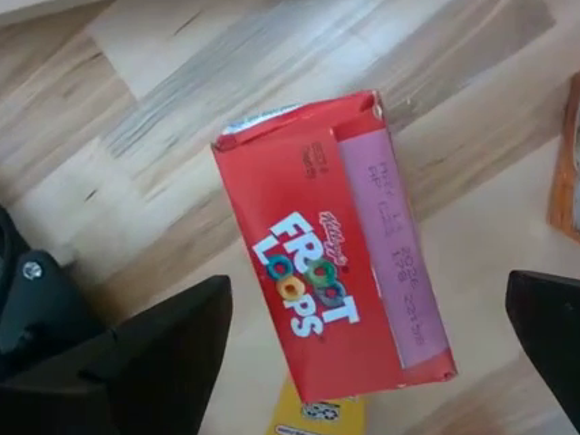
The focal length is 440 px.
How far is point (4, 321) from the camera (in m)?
0.231
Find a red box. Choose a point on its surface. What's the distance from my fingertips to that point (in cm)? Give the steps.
Where the fingertips would meet: pixel (368, 294), depth ~ 11.0 cm
Red box: pixel (306, 159), depth ~ 9.2 cm
Forward = object depth - fingertip depth = 9.2 - 11.0 = -1.8 cm
Right of the fingertips ~ -1.5 cm
Down from the fingertips ~ -3.1 cm
Distance = sqrt(forward**2 + right**2 + down**2) = sqrt((-1.8)**2 + (-1.5)**2 + (-3.1)**2) = 3.9 cm
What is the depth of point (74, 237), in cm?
24.2
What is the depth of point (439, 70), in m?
0.208
